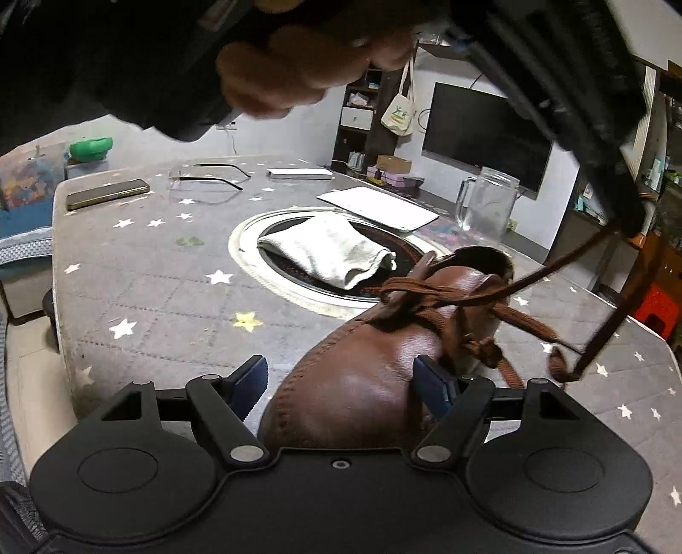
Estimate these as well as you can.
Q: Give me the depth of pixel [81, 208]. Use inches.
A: Roughly 15.4 inches.
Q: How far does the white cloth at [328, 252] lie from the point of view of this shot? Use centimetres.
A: Roughly 35.9 centimetres.
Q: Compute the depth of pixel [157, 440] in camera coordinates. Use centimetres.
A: Roughly 5.4 centimetres.
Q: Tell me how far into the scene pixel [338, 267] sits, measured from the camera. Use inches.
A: Roughly 13.2 inches.
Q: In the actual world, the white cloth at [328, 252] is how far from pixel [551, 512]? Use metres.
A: Roughly 0.337 metres.
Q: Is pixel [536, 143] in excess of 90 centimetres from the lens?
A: Yes.
